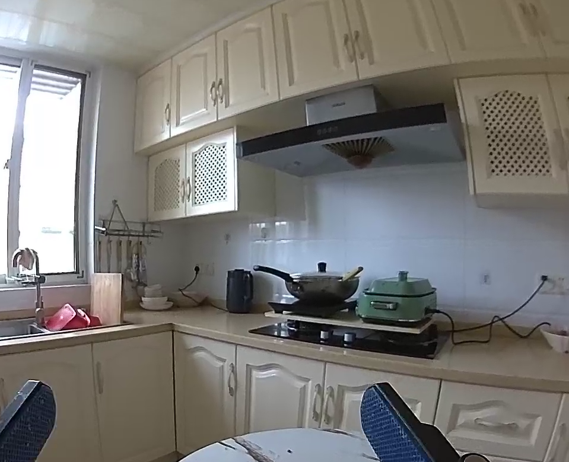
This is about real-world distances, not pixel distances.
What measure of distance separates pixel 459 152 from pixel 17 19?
7.251ft

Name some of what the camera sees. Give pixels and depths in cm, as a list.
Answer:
- beige worktop (500, 360): 99.2 cm
- black kettle (240, 290): 195.8 cm
- green electric pot (397, 302): 115.4 cm
- lidded wok (319, 283): 141.8 cm

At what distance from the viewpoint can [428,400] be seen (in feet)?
3.178

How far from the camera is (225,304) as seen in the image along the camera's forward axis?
2.162m

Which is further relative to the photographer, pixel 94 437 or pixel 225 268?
pixel 225 268

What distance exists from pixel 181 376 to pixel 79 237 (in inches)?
40.25

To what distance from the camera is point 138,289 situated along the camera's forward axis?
81.84 inches

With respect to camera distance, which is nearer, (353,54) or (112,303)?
(353,54)

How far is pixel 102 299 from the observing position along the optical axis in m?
1.616

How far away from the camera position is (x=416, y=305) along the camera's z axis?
115.2cm

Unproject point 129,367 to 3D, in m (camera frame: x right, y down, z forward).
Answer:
(-0.661, 0.593, 1.408)

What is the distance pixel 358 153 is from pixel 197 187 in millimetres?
909

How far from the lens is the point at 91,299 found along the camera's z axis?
5.570 feet

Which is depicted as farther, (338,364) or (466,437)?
(338,364)

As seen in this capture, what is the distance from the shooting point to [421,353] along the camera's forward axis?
111.7 cm

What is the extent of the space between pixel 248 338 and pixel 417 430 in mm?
1335

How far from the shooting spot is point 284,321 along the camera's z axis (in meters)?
1.639

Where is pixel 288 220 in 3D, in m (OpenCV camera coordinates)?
(0.023, -0.055, 1.981)
